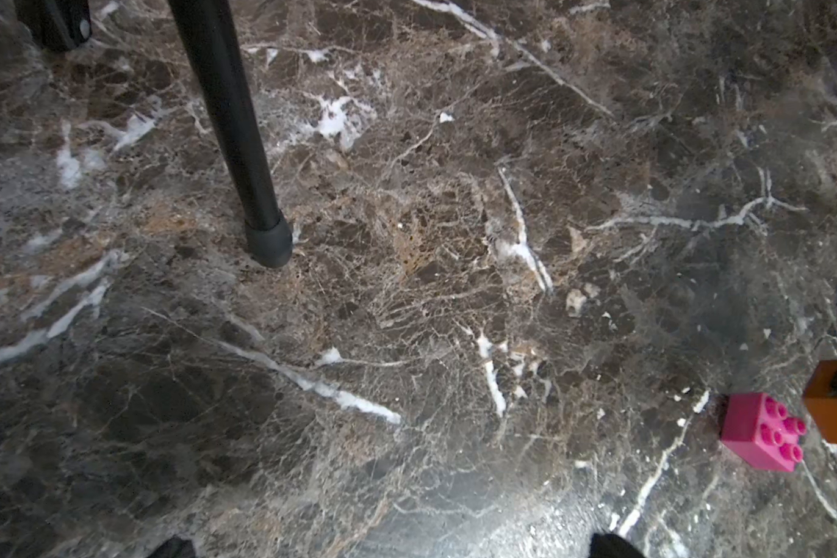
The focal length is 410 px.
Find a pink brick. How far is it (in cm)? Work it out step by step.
Location: (760, 431)
Edge pixels: (758, 468), (769, 396)
Apparent span = √((769 − 758)² + (468 − 396)²) = 73 px
Actual span ≈ 4.2 cm
Distance = focal length × actual span ÷ apparent span = 410 × 4.2 ÷ 73 = 23.6 cm
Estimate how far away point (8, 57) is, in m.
0.168
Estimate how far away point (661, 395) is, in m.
0.242
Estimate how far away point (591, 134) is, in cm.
26.7
